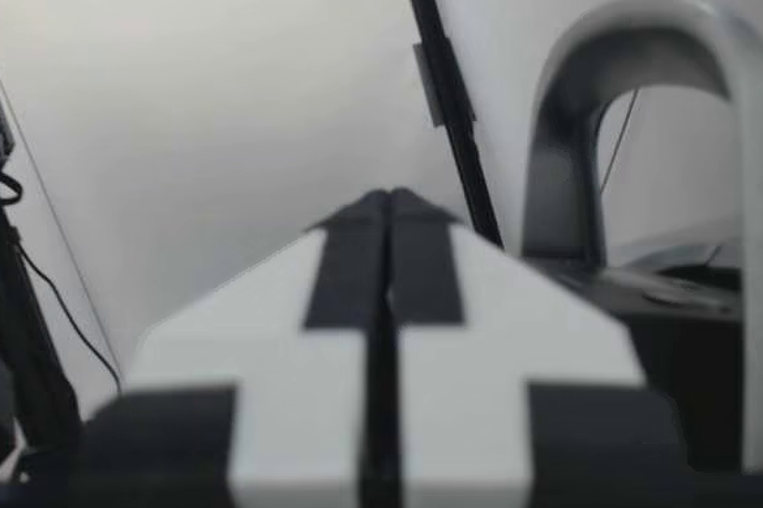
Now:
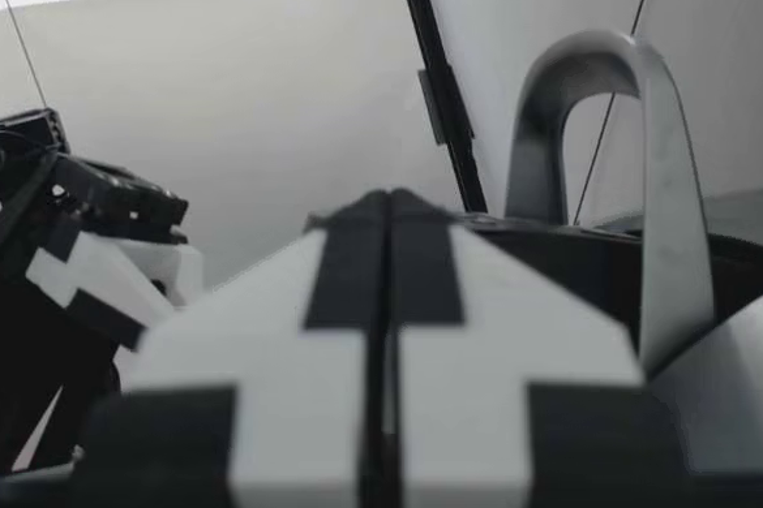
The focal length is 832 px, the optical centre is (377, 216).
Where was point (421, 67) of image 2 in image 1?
[417, 40]
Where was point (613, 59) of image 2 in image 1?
[680, 37]
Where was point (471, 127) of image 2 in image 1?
[472, 108]
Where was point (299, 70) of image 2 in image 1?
[281, 45]
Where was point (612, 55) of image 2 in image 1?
[678, 32]
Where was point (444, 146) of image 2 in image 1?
[441, 129]
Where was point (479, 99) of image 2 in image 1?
[481, 76]
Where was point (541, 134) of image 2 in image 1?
[568, 138]
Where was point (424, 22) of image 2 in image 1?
out of view
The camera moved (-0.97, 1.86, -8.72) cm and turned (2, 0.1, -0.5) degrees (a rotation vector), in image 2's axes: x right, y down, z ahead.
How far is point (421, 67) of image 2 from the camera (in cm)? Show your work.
Same point in image 1: (417, 40)
Lens distortion: small
Without the rotation = (417, 40) rotated by (-2, -0.1, 0.5) degrees = (417, 70)
Parallax in x = 417 − 421 = -4 px, too small to triangulate
Estimated depth ≈ 97.7 cm
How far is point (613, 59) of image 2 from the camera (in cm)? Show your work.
Same point in image 1: (680, 37)
Lens distortion: small
Without the rotation = (680, 37) rotated by (-2, -0.1, 0.5) degrees = (678, 70)
Parallax in x = 678 − 613 = 65 px
Pixels from centre = 678 − 377 = 301 px
Depth = (focal length × move right − pixels from centre × move ahead) / parallax = (832 × (-0.97) − 301 × (-8.72)) / 65 = (-807.04 − (-2624.72)) / 65 = 1817.68 / 65 = 28.0 cm
